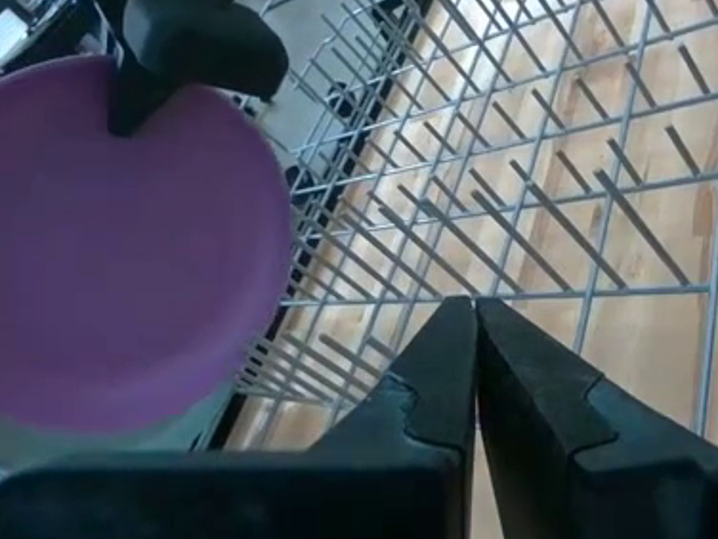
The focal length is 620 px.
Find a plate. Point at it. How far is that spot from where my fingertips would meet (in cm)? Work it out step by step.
Where the fingertips would meet: pixel (475, 322), depth ~ 11.0 cm
Plate: pixel (90, 249), depth ~ 34.4 cm
Ahead = object depth - fingertip depth = 34.4 - 11.0 = 23.4 cm
Right of the fingertips ~ -19.3 cm
Down from the fingertips ~ 0.1 cm
Straight-line distance = sqrt(ahead**2 + right**2 + down**2) = sqrt(23.4**2 + (-19.3)**2 + 0.1**2) = 30.3 cm
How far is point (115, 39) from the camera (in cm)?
30.0
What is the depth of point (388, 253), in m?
0.47
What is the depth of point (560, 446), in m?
0.06
